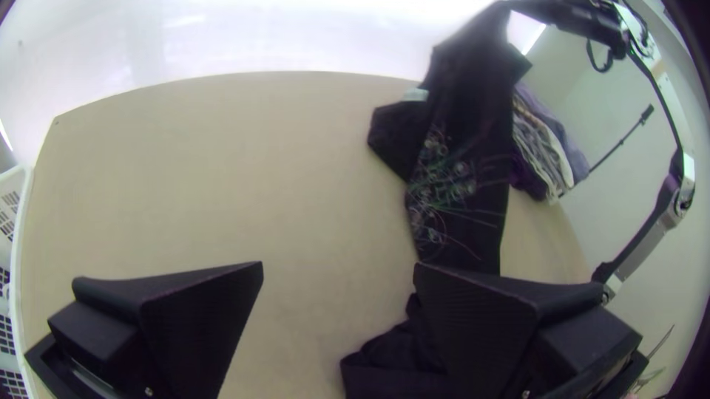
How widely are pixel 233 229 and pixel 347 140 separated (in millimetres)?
221

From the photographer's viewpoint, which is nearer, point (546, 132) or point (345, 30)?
point (546, 132)

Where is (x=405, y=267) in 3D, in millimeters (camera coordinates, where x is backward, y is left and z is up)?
(-306, -86, -79)

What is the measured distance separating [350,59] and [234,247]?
0.567 metres

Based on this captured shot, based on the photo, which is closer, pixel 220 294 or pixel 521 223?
pixel 220 294

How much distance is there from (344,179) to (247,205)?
13.5 centimetres

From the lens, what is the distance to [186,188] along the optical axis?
27.1 centimetres

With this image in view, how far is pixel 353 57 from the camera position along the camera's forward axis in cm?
59.2

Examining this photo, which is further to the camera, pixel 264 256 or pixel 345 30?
pixel 345 30

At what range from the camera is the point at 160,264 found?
8.62 inches

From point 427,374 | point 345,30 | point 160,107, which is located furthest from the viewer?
point 345,30

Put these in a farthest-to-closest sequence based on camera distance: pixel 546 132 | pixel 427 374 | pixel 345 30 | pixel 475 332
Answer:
pixel 345 30 → pixel 546 132 → pixel 427 374 → pixel 475 332

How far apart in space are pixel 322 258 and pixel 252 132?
0.670ft

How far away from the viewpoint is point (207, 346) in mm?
62

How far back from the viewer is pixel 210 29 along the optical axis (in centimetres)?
38.7

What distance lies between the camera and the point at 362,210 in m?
0.329

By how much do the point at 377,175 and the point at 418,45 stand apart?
0.520m

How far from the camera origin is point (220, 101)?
359 millimetres

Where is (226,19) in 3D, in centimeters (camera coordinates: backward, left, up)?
(-38.5, 22.7, 38.0)

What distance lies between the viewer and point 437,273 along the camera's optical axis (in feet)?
0.292

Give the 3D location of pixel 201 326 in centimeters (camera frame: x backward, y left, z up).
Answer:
(-6.0, 3.9, -3.6)

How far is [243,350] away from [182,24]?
22.37 inches

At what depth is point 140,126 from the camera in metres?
0.291
